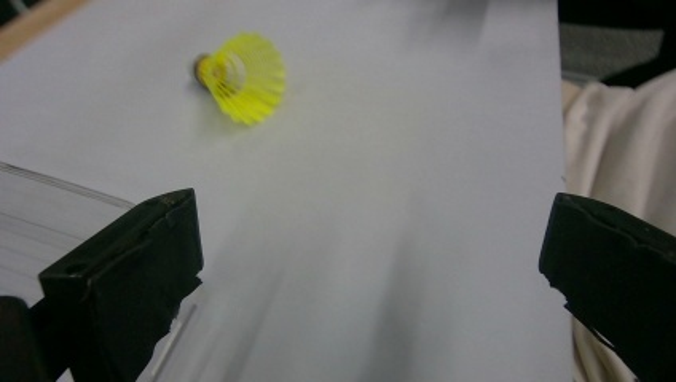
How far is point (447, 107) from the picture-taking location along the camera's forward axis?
0.28 m

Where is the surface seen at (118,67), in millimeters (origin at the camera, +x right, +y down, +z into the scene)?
(-207, -117, 324)

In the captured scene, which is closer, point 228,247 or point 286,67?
point 228,247

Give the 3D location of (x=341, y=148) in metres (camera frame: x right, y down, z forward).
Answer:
(0.003, -0.032, 0.259)

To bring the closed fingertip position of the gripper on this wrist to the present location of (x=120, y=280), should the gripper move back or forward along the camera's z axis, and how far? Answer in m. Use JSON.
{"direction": "back", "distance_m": 0.053}

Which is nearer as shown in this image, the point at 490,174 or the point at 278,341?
the point at 278,341

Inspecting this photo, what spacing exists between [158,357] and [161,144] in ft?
0.52

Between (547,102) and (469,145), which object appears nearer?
(469,145)

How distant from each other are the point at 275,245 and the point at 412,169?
0.357ft

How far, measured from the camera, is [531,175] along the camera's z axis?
0.24 meters

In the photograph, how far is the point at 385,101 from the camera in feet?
0.94

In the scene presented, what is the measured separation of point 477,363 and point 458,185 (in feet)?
0.37

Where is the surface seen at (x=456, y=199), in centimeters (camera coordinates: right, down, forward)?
(7.9, 0.6, 23.0)

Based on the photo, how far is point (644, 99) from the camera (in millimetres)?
276

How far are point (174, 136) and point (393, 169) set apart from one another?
0.560 feet

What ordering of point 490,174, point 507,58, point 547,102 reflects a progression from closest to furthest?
1. point 490,174
2. point 547,102
3. point 507,58

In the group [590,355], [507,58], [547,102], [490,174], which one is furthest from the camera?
[507,58]

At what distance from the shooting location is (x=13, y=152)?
263mm

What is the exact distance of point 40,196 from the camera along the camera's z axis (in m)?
0.24

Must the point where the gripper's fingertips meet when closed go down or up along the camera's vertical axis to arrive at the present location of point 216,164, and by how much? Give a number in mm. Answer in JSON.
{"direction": "up", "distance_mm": 27}

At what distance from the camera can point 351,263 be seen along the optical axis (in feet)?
0.67

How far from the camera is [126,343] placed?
0.06 m

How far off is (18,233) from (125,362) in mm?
233

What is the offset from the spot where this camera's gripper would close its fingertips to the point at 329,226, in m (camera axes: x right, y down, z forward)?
(-0.015, 0.015, 0.107)

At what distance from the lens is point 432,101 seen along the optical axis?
28.6 centimetres

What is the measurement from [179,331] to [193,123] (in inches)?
6.46

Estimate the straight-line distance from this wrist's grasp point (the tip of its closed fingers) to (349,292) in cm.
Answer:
9.6
